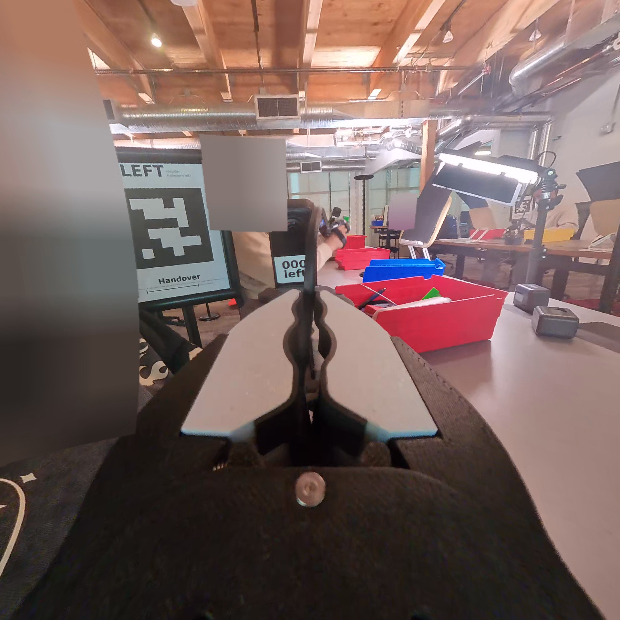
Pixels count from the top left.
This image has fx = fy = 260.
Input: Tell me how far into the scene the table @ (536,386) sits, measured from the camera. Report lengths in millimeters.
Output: Roughly 392 mm.
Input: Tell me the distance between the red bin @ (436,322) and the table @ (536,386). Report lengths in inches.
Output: Roughly 6.5 in.
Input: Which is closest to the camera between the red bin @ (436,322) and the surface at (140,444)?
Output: The surface at (140,444).
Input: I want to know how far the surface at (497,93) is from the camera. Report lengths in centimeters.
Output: Roughly 411.9 cm.
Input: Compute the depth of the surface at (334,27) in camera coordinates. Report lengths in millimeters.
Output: Roughly 3383 mm.
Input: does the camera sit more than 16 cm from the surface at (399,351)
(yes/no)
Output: No.
